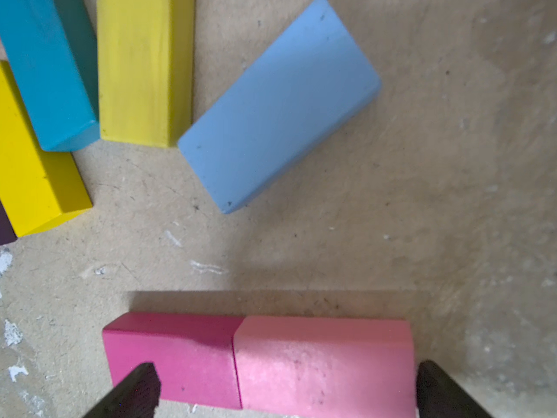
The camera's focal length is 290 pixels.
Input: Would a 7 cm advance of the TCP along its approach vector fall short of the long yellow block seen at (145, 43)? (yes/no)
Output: No.
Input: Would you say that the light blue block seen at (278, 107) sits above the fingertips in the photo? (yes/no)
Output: Yes.
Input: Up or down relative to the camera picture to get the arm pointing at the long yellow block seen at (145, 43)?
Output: Up.
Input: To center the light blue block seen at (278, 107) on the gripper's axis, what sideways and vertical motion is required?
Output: 0.2 cm to the left, 7.5 cm up.
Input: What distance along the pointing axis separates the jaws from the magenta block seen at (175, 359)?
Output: 1.4 cm.
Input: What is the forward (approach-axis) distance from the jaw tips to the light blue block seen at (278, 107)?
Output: 2.9 cm.
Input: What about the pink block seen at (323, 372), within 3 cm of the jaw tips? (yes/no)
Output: Yes.
